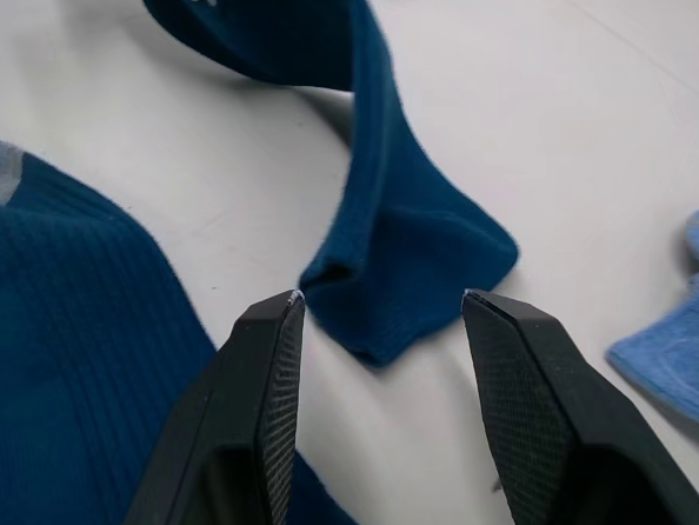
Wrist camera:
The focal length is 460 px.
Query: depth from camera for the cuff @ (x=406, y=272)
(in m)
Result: The cuff @ (x=406, y=272) sits about 0.143 m away.
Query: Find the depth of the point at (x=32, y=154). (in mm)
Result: The camera is 149 mm from the point at (x=32, y=154).
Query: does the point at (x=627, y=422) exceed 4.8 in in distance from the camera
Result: No
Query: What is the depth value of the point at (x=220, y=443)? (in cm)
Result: Depth: 5.8 cm.
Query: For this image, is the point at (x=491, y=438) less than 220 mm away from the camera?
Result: Yes
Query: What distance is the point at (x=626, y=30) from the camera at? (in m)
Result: Roughly 0.278 m from the viewpoint.
